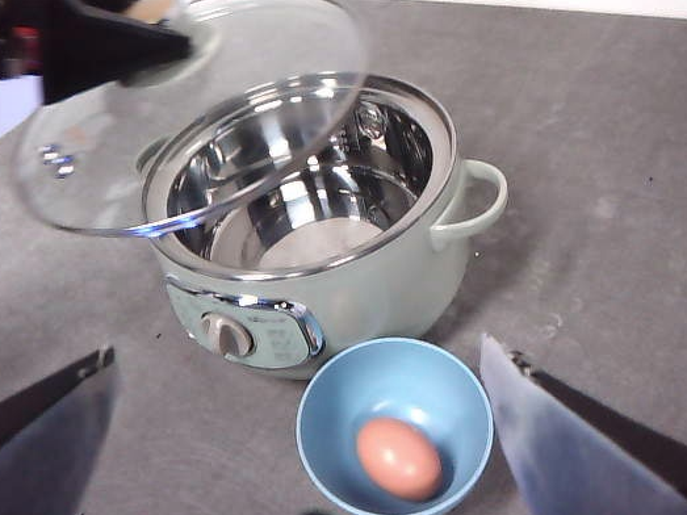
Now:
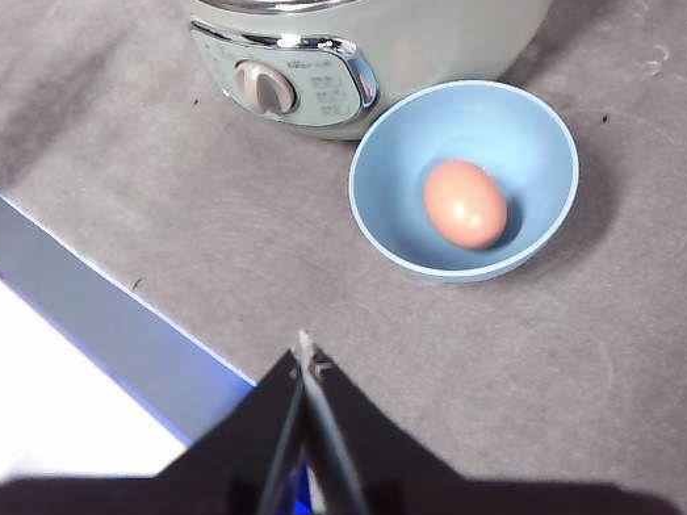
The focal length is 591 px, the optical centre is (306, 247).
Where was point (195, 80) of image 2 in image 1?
[160, 316]
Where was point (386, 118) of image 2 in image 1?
[330, 366]
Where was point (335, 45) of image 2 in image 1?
[289, 306]
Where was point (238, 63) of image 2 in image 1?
[204, 314]
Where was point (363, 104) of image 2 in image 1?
[311, 352]
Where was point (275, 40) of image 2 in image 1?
[237, 298]
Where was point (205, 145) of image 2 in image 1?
[163, 376]
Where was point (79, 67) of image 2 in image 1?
[51, 297]
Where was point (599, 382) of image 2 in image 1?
out of view
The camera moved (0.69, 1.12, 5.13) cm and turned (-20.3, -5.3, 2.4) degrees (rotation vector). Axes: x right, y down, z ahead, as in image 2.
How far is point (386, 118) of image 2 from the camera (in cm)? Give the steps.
In image 1: (330, 366)
Lens distortion: small
With the camera's turn undone = (330, 366) rotated by (20.3, 5.3, -2.4) degrees = (386, 152)
Disparity in y = 152 - 118 = 34 px
Pixels from centre = 152 - 247 = -95 px
Depth = (focal length * move down - pixels from centre * move ahead) / disparity = (591 * 1.12 - (-95) * 5.13) / 34 = (661.92 - (-487.35)) / 34 = 1149.27 / 34 = 33.8 cm
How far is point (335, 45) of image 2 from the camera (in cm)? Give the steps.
In image 1: (289, 306)
Lens distortion: small
With the camera's turn undone = (289, 306) rotated by (20.3, 5.3, -2.4) degrees = (343, 92)
Disparity in y = 92 - 45 = 47 px
Pixels from centre = 92 - 247 = -155 px
Depth = (focal length * move down - pixels from centre * move ahead) / disparity = (591 * 1.12 - (-155) * 5.13) / 47 = (661.92 - (-795.15)) / 47 = 1457.07 / 47 = 31.0 cm
